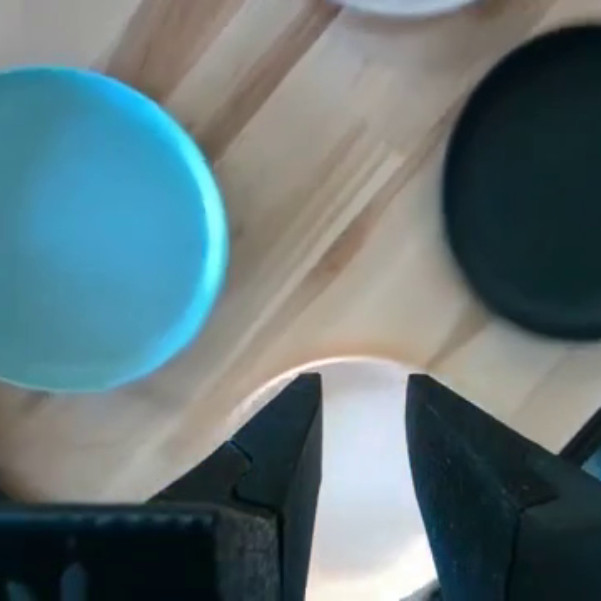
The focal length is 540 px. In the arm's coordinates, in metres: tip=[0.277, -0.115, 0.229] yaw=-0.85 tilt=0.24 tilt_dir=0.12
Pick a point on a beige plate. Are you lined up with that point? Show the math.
Beige plate: at (373, 565)
Going straight down, the gripper lands at: (287, 279)
Error right in the image ≈ 0.060 m
Error up in the image ≈ -0.209 m
Image right, in the arm's axes = (cos(yaw), sin(yaw)) = (cos(-0.85), sin(-0.85)) = (0.660, -0.751)
Image up, in the arm's axes = (-sin(yaw), cos(yaw)) = (0.751, 0.660)
Move = error right × image right + error up × image up = 0.060 × (0.660, -0.751) + (-0.209) × (0.751, 0.660) = (-0.117, -0.183) m
New position = tip + move = (0.277, -0.115) + (-0.117, -0.183) = (0.160, -0.298) m
Length of the move = √((-0.117)² + (-0.183)²) = 0.217 m
Lined up (within 0.02 m)? 0.217 ≥ 0.02, so no
